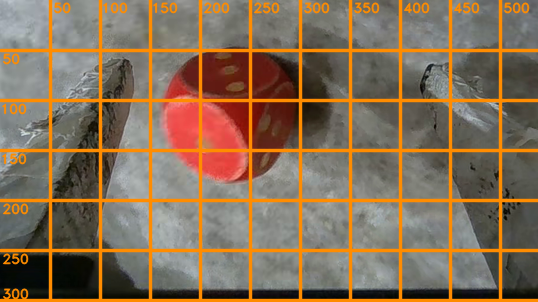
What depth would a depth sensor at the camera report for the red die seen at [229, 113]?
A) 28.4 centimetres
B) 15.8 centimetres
B) 15.8 centimetres
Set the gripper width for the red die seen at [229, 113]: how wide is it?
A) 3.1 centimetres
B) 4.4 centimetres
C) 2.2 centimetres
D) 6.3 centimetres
D) 6.3 centimetres
